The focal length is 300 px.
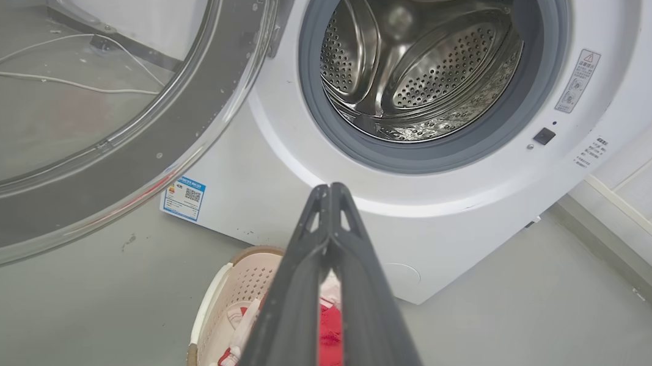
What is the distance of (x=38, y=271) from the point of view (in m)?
0.480

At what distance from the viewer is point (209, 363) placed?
0.463m

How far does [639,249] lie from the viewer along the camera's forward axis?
4.921 feet

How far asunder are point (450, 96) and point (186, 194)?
0.673 metres

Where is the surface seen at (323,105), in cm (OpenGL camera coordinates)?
(-0.4, 11.6, -44.4)

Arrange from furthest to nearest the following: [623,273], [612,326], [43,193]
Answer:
[623,273] → [612,326] → [43,193]

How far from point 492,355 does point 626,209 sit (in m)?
1.466

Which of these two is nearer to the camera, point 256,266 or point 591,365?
point 256,266

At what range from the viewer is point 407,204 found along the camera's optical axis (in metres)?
0.529

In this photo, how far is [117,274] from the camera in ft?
1.716

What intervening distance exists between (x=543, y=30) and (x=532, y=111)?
109 millimetres

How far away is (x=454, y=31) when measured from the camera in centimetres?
70.2

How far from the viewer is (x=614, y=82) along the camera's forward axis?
1.155 ft

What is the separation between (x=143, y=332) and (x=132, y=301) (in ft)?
0.185

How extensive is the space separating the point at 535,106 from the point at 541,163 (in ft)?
0.323

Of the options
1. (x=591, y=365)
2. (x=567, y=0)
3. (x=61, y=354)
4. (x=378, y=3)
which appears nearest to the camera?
(x=567, y=0)

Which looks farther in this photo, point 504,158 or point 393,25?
point 393,25

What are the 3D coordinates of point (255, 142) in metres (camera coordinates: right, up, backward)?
(-0.111, 0.064, -0.474)

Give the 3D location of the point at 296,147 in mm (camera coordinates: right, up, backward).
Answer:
(-49, 58, -492)

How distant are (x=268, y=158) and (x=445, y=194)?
0.996ft

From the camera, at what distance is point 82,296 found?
48.1 cm

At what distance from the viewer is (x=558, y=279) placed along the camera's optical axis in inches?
42.83

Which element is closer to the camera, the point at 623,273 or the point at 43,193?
the point at 43,193
